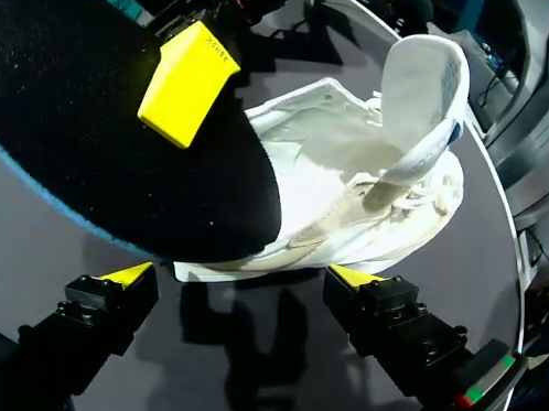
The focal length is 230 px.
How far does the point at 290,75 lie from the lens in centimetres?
27.7

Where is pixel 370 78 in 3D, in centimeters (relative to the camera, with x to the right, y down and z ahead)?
(15.2, -18.6, 29.4)

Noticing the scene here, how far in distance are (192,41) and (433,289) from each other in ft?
0.881

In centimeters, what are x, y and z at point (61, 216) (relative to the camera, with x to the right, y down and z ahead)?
(-23.5, 2.0, 17.9)

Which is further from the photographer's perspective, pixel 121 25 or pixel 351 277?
pixel 351 277

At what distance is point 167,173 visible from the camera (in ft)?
0.215

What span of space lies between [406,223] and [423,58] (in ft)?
0.363

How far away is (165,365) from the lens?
145 mm

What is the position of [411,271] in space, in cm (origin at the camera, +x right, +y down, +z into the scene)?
(13.4, 6.6, 19.2)

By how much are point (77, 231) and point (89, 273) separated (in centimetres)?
4.8

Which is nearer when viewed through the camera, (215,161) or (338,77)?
(215,161)

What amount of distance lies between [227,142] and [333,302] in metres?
0.088

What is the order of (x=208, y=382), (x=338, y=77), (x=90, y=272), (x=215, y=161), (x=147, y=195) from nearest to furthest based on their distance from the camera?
(x=147, y=195), (x=215, y=161), (x=208, y=382), (x=90, y=272), (x=338, y=77)

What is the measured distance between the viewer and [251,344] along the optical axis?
0.530 ft

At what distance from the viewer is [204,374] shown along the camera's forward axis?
0.147 meters

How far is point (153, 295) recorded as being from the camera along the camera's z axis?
9.8 centimetres

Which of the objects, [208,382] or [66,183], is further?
[208,382]

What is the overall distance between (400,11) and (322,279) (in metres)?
3.080

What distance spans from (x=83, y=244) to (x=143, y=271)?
0.157 m

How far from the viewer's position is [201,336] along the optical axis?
0.160 m

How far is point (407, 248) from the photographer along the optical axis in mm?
154

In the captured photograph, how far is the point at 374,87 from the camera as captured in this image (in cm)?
28.7

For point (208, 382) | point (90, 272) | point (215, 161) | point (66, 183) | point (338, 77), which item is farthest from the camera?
point (338, 77)
